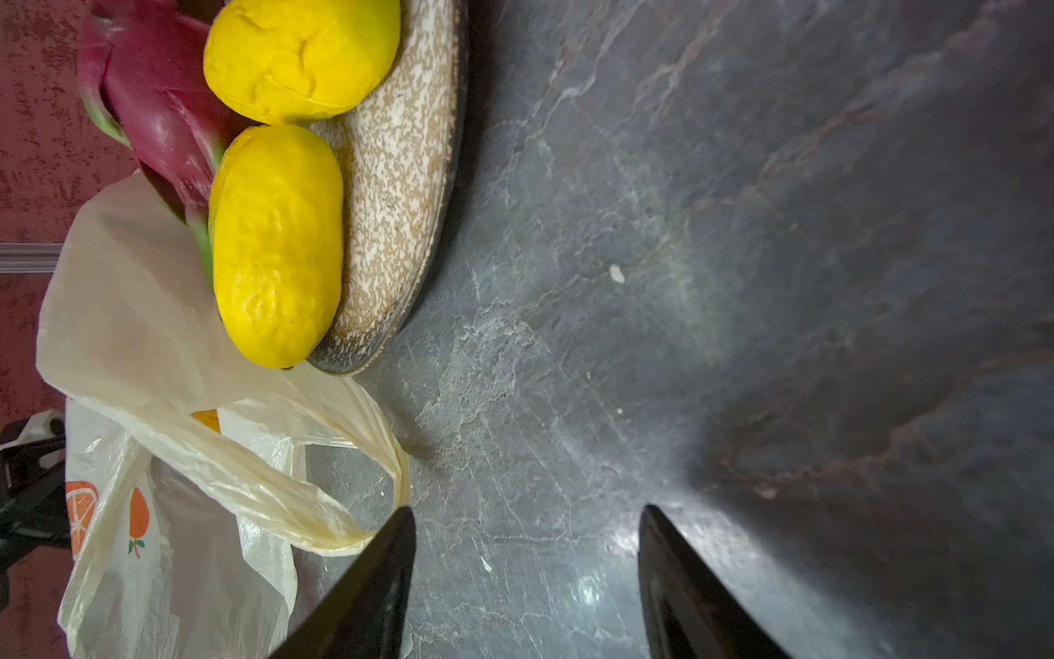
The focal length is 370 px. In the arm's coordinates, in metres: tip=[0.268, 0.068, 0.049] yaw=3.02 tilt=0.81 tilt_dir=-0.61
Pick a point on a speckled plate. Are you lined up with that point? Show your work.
Speckled plate: pixel (393, 170)
Where the gripper would land if lowered vertically: (600, 476)
Offset right in the picture ≈ -0.098 m
Offset up in the picture ≈ 0.105 m
Picture right, in the arm's axes = (cos(yaw), sin(yaw)) = (cos(3.02), sin(3.02)) = (-0.993, 0.121)
Picture up, in the arm's axes = (-sin(yaw), cos(yaw)) = (-0.121, -0.993)
Move = offset right × picture right + offset up × picture up = -0.098 × (-0.993, 0.121) + 0.105 × (-0.121, -0.993) = (0.085, -0.116) m
Target = tip + move = (0.268, 0.068) + (0.085, -0.116) = (0.353, -0.048) m
Distance to move = √(0.085² + (-0.116)²) = 0.144 m
Lined up (within 0.02 m)? 0.144 ≥ 0.02, so no
